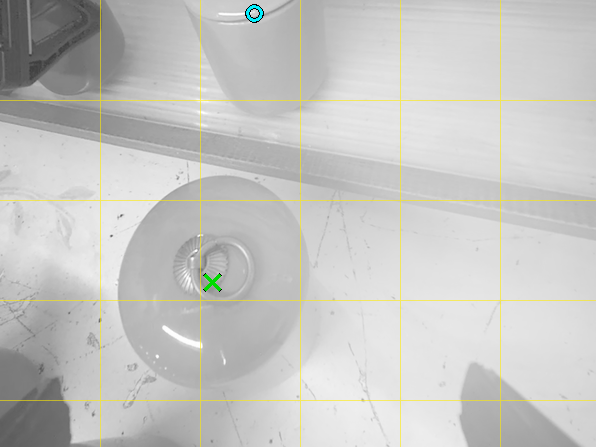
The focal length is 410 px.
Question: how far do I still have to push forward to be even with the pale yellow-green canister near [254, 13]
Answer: 15.1 centimetres

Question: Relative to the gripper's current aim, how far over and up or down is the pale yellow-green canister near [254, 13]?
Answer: left by 0.5 centimetres; up by 5.9 centimetres

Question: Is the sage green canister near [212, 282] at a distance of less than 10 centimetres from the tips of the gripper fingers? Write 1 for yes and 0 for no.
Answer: 1

